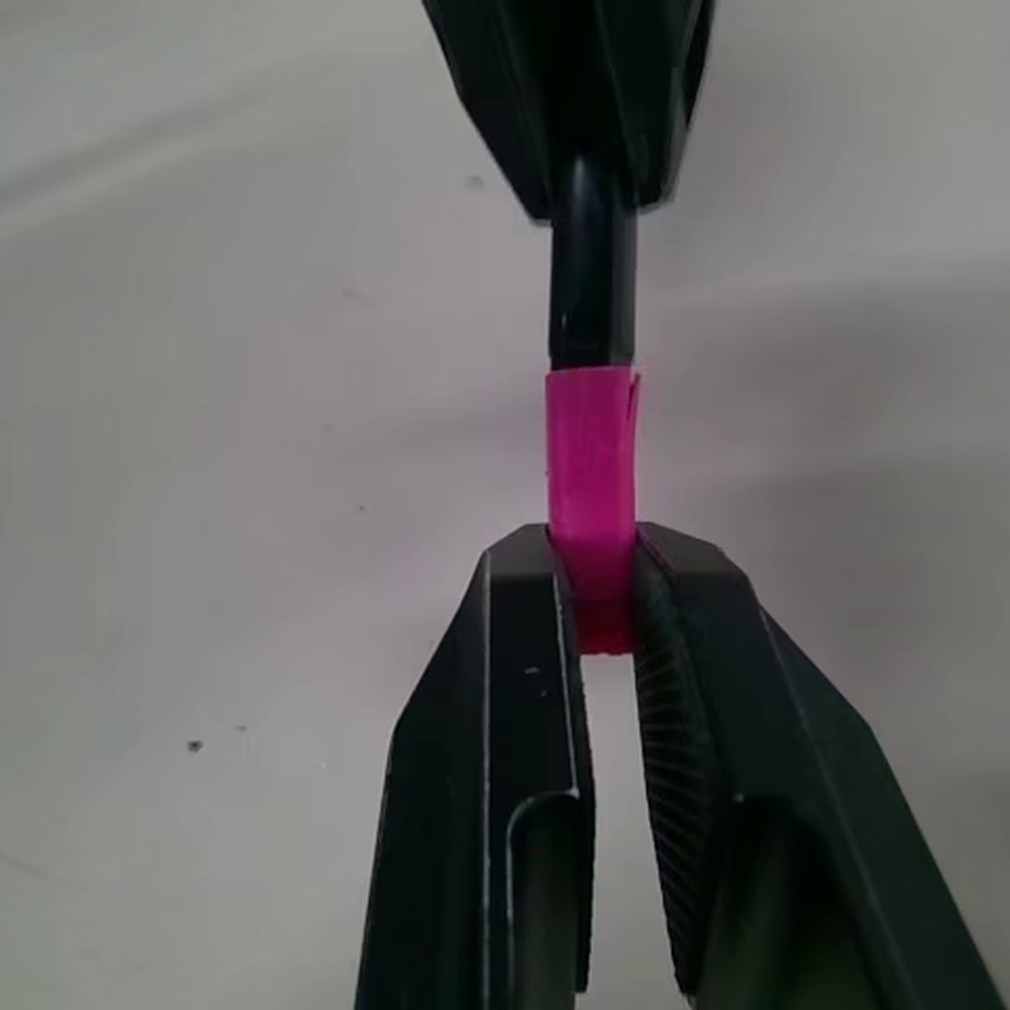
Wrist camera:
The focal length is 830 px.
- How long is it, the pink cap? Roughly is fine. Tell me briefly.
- 32 mm or so.
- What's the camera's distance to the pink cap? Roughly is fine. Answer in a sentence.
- It's roughly 93 mm from the lens.
